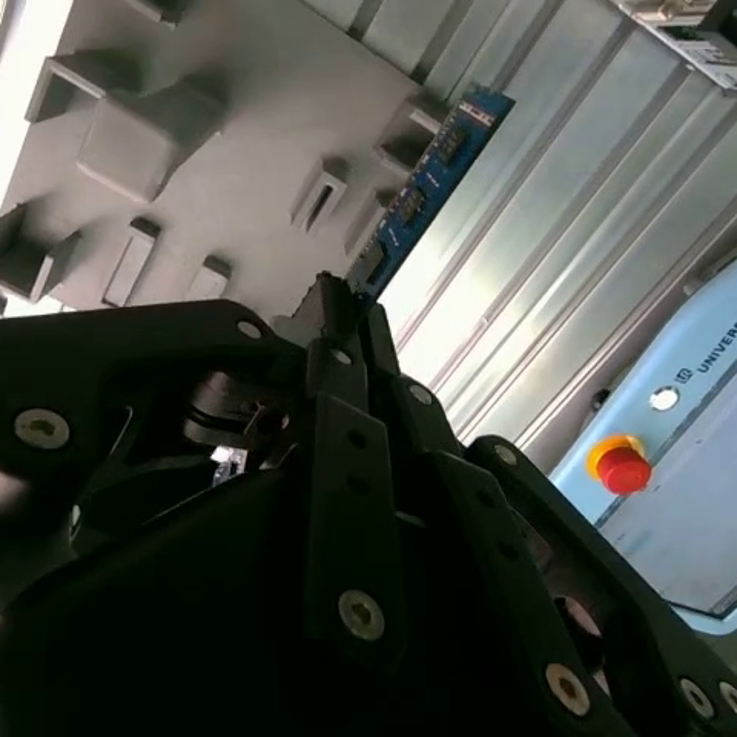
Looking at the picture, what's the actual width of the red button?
29 mm
